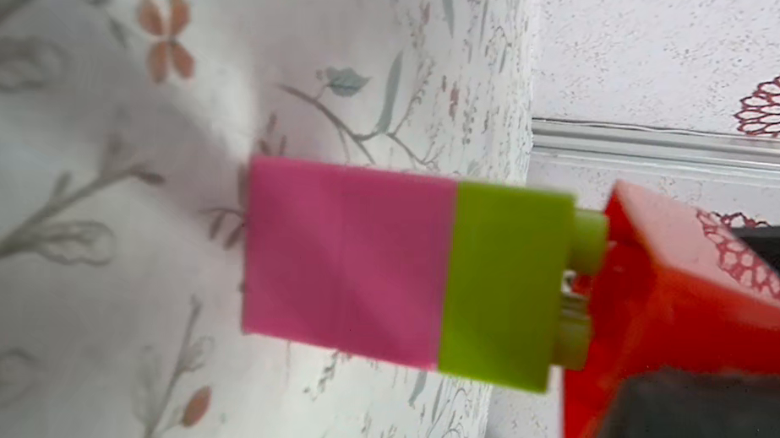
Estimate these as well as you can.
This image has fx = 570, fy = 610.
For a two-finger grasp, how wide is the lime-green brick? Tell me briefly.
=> 1.8 centimeters or so.
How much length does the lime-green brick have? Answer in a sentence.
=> My estimate is 2.9 centimeters.
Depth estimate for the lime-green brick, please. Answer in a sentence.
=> I'd estimate 8.8 centimeters.
